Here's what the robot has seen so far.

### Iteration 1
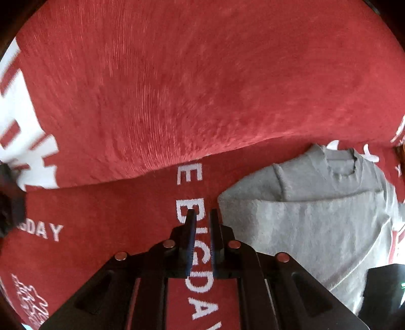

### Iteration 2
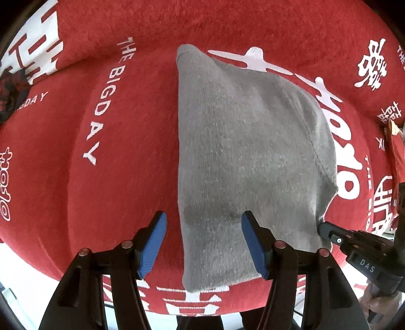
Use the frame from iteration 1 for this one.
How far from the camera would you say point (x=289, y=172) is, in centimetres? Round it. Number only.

27

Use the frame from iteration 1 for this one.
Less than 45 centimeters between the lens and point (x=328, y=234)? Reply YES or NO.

YES

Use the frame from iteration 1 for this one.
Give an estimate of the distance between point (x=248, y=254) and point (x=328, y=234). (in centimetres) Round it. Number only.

22

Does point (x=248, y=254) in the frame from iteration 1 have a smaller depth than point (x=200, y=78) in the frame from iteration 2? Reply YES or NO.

YES

